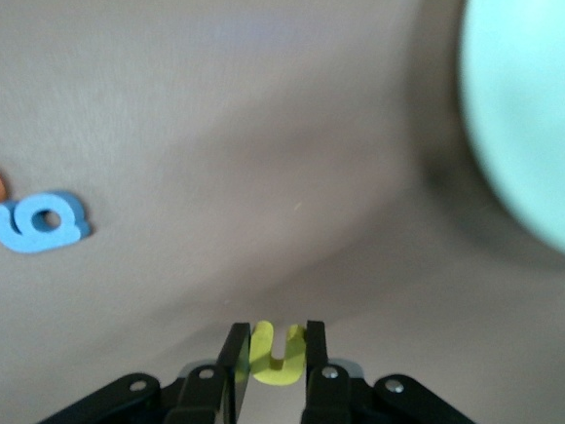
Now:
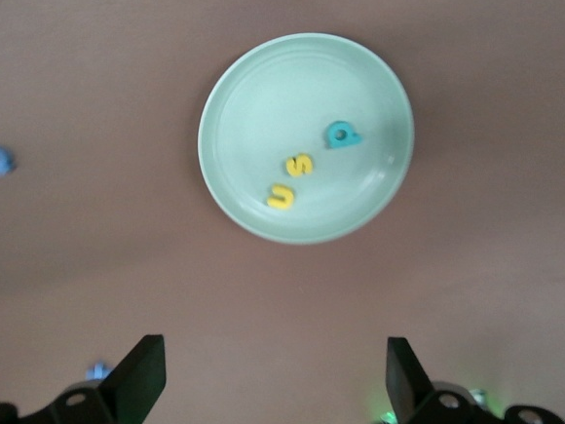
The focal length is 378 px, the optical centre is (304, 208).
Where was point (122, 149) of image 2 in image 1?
[285, 148]
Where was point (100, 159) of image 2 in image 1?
[246, 178]
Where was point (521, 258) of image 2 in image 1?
out of view
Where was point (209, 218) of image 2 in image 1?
[456, 259]
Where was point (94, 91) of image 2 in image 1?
[225, 36]
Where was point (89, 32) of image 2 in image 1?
out of view
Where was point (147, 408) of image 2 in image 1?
on the gripper
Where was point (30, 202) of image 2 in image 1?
[122, 298]
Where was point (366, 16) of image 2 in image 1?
out of view
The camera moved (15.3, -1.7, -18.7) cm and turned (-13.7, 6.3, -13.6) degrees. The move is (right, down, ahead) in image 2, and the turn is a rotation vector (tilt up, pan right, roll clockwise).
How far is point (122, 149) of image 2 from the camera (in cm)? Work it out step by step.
Same point in image 1: (285, 148)
Lens distortion: small
With the camera's turn undone = (285, 148) rotated by (13.7, -6.3, 13.6) degrees = (268, 41)
Shift in x = 268 − 122 = 146 px
Pixels from centre = 268 − 304 = -36 px
Depth = (focal length × move right − pixels from centre × move ahead) / shift = (378 × 15.3 − (-36) × (-18.7)) / 146 = (5783.4 − 673.2) / 146 = 5110.2 / 146 = 35.0 cm
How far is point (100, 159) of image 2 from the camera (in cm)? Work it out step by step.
Same point in image 1: (246, 178)
Lens distortion: small
With the camera's turn undone = (246, 178) rotated by (13.7, -6.3, 13.6) degrees = (219, 63)
Shift in x = 219 − 100 = 119 px
Pixels from centre = 219 − 304 = -85 px
Depth = (focal length × move right − pixels from centre × move ahead) / shift = (378 × 15.3 − (-85) × (-18.7)) / 119 = (5783.4 − 1589.5) / 119 = 4193.9 / 119 = 35.2 cm
